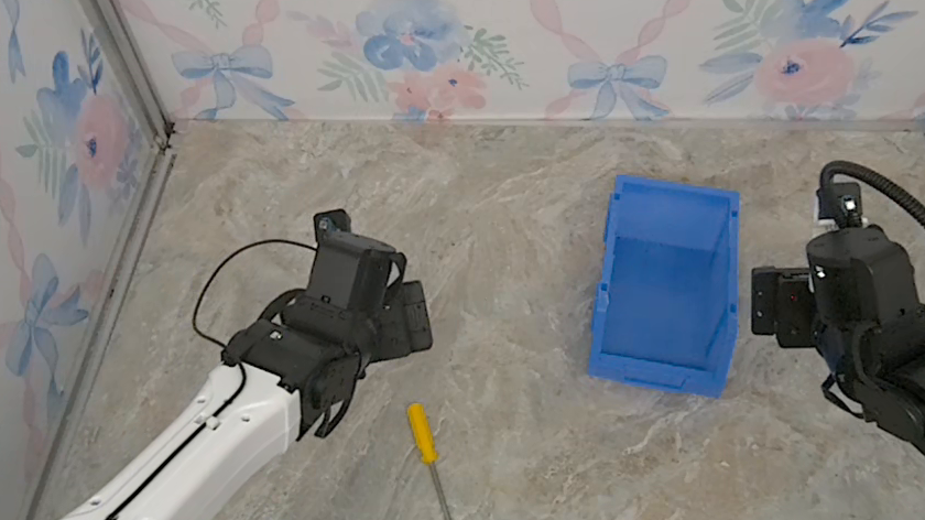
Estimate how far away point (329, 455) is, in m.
0.91
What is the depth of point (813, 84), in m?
1.21
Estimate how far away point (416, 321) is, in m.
0.79
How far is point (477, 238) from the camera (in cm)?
109.9
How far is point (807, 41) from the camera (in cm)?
114.4
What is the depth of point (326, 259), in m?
0.65
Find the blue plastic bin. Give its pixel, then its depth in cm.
(671, 267), 106.4 cm
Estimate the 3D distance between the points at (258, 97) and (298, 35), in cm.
14.0
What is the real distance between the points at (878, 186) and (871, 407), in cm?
15.9
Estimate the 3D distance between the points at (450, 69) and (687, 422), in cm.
58.3
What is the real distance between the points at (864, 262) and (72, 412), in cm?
90.3
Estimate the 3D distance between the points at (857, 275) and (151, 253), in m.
0.88
